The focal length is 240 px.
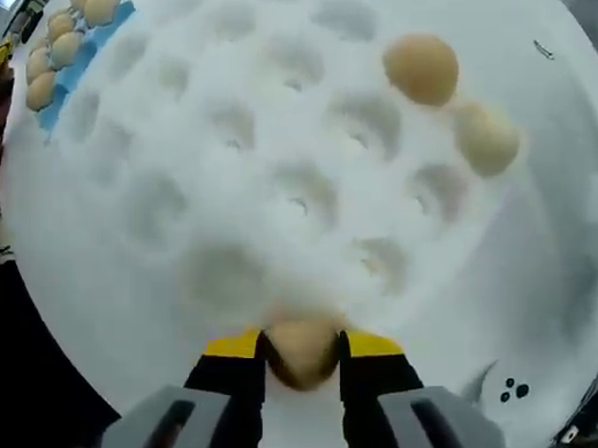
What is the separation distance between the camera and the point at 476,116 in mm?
91

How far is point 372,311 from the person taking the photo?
0.12 m

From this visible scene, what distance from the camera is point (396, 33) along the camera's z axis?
0.10 metres

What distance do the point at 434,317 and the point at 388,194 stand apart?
10.4 centimetres

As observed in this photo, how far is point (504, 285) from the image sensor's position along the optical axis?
14.2cm

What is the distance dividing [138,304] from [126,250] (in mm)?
61

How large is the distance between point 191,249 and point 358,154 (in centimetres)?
9.7

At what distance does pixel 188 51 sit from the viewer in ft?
0.35

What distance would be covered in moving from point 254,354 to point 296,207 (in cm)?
6.8

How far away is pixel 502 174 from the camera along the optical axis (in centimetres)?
10.4

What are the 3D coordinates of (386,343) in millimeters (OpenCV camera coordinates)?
(37, 51, 90)

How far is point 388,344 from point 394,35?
0.538 feet

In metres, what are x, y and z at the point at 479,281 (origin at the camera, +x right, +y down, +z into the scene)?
(0.136, 0.044, 0.143)

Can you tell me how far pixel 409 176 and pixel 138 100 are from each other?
0.16 meters

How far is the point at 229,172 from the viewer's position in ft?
0.37

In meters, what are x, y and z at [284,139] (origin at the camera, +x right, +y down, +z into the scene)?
(-0.007, -0.040, 0.111)

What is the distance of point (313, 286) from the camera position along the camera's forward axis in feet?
0.38

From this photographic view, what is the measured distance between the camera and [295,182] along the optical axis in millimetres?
113
